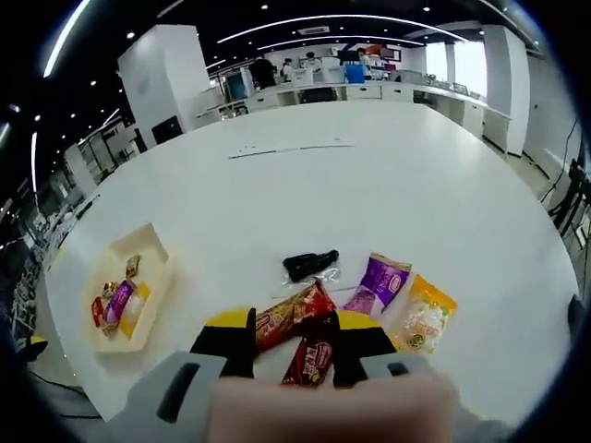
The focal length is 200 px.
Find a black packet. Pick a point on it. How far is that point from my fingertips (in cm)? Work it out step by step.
Where the fingertips would meet: pixel (309, 303), depth ≈ 12.8 cm
Black packet: pixel (309, 265), depth ≈ 17.5 cm
Forward = object depth - fingertip depth = 17.5 - 12.8 = 4.7 cm
Right of the fingertips ≈ 0.4 cm
Down from the fingertips ≈ -1.8 cm
Straight-line distance = sqrt(forward^2 + right^2 + down^2) = sqrt(4.7^2 + 0.4^2 + (-1.8)^2) = 5.0 cm
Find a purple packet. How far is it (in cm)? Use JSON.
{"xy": [379, 281], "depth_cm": 14.4}
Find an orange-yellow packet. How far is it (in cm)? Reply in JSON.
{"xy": [421, 323], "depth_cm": 10.9}
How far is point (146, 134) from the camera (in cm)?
232.6
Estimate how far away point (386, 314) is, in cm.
12.2
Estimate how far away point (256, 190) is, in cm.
30.1
